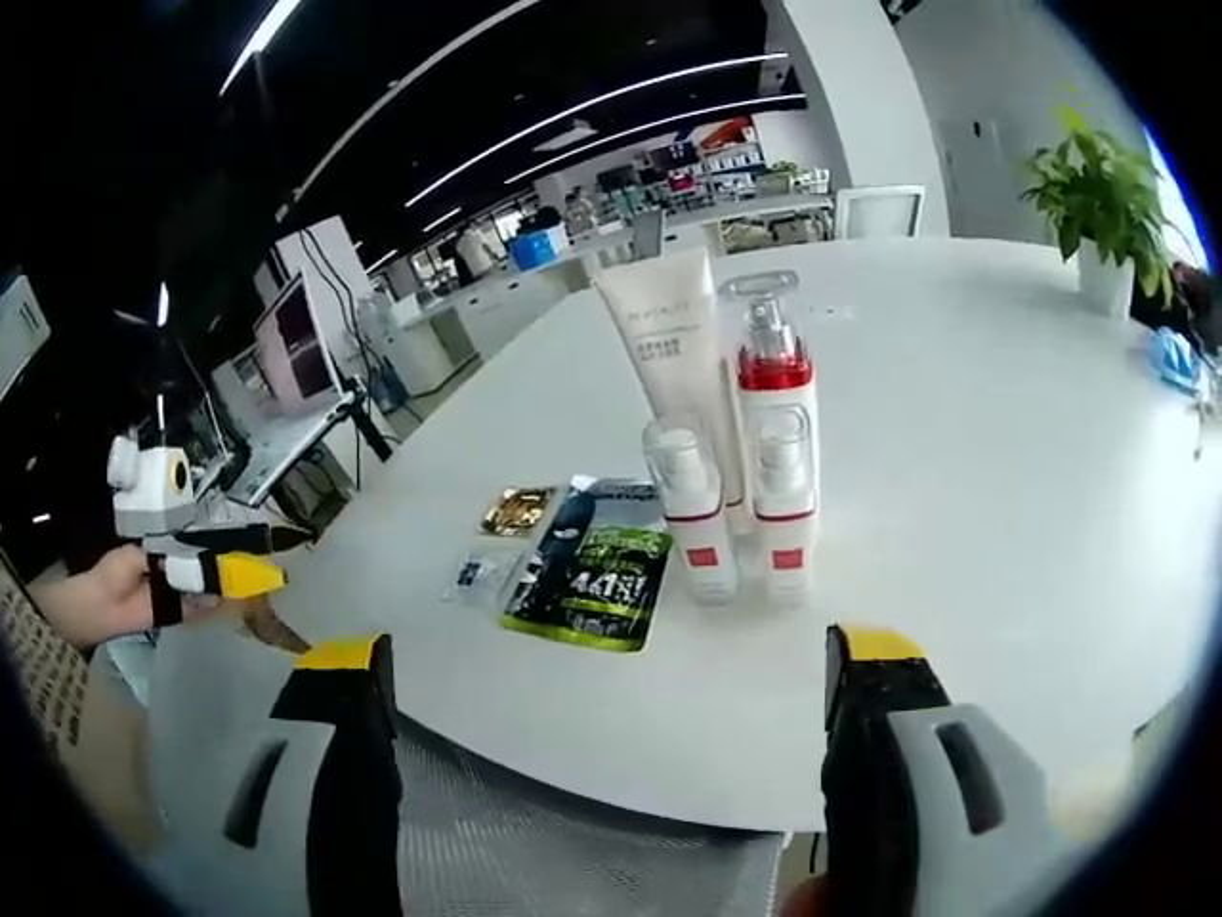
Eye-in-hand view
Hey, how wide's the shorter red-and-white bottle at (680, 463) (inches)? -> Roughly 1.1 inches
